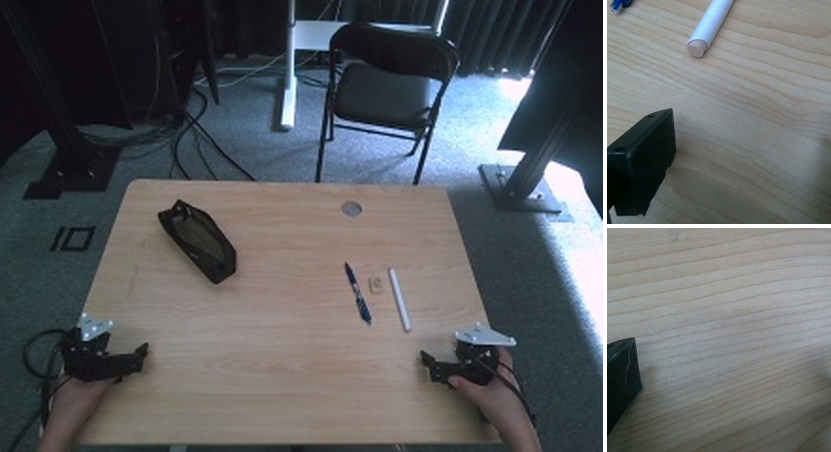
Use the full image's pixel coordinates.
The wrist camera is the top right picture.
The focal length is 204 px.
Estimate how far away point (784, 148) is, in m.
0.104
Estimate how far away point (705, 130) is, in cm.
10.8
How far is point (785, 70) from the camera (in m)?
0.125
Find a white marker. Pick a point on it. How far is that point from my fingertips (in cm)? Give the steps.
Where the fingertips would meet: pixel (753, 123), depth ≈ 11.2 cm
White marker: pixel (709, 25), depth ≈ 12.7 cm
Ahead = object depth − fingertip depth = 12.7 − 11.2 = 1.5 cm
Right of the fingertips ≈ -2.6 cm
Down from the fingertips ≈ -6.1 cm
Distance = √(ahead² + right² + down²) = √(1.5² + (-2.6)² + (-6.1)²) = 6.8 cm
